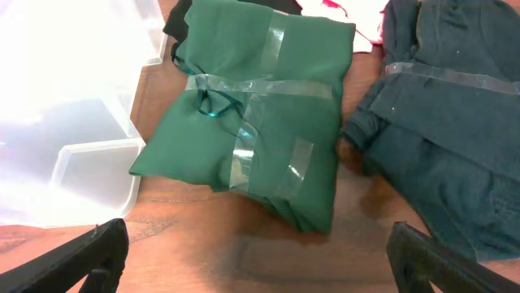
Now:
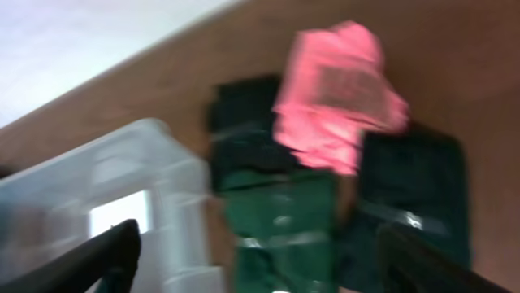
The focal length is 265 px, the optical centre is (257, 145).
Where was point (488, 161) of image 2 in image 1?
out of view
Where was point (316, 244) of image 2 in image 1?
[315, 99]
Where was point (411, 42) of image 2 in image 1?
out of view
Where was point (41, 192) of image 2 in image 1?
out of view
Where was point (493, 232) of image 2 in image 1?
out of view
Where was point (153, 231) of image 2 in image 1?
hidden
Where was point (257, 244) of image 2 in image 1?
[220, 84]
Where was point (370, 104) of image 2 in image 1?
out of view
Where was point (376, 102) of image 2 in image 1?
out of view
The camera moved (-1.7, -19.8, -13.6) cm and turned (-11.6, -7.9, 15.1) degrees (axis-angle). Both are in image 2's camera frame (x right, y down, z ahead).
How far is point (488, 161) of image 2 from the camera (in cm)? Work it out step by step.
In image 1: out of view, so can't triangulate
Estimated depth: about 29.6 cm
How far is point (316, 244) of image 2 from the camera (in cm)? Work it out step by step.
In image 1: (315, 99)
Lens distortion: small
Corrected for the turn = (315, 99) rotated by (11.6, 7.9, -15.1) degrees = (336, 18)
Shift in y = 18 - 244 = -226 px
Pixels from centre = 18 - 145 = -127 px
Depth = (focal length * move down - pixels from centre * move ahead) / shift = (265 * (-19.8) - (-127) * (-13.6)) / (-226) = (-5247 - 1727.2) / (-226) = -6974.2 / (-226) = 30.9 cm
